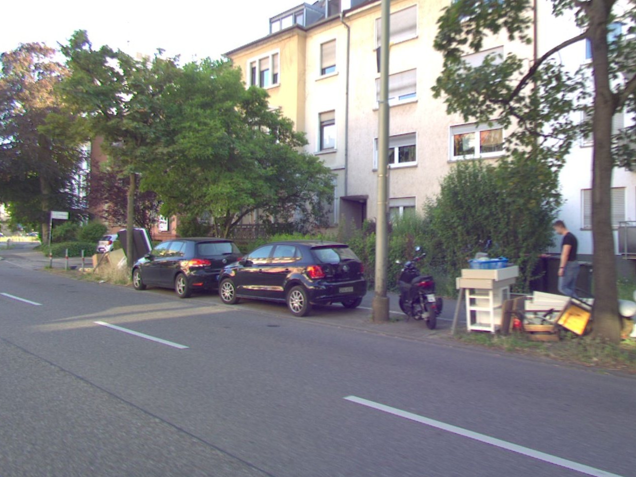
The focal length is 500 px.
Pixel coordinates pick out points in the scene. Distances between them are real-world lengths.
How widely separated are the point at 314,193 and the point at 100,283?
27.9ft

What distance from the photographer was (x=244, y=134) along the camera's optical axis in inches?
819

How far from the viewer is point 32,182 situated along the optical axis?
4713 cm

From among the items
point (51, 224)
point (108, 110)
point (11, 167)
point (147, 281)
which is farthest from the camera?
point (51, 224)

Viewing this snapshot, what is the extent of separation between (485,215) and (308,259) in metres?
4.26

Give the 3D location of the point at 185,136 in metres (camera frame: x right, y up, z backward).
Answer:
(-4.24, 3.23, -16.54)

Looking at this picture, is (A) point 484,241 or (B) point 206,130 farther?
(B) point 206,130

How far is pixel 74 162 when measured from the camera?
48.5 m

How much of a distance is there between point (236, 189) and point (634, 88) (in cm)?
1267

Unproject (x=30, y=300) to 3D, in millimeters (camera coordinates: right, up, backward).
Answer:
(-6482, -1354, -12167)

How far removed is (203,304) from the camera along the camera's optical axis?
39.8 feet

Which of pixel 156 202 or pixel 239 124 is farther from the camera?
pixel 156 202

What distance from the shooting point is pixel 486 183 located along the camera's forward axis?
11.2 m

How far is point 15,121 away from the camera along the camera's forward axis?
4063cm

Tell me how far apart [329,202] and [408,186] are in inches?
137

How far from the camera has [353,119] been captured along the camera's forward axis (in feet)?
77.8

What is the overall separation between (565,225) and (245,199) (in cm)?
1053

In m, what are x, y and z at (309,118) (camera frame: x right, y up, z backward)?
(-0.38, 6.12, -26.03)

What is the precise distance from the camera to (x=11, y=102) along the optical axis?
1658 inches

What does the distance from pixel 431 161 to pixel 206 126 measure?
9.22 metres

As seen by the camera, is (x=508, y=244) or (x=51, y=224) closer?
(x=508, y=244)

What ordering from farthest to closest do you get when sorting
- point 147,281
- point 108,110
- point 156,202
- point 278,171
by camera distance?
1. point 156,202
2. point 278,171
3. point 108,110
4. point 147,281

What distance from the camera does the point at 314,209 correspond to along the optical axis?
21.1 m
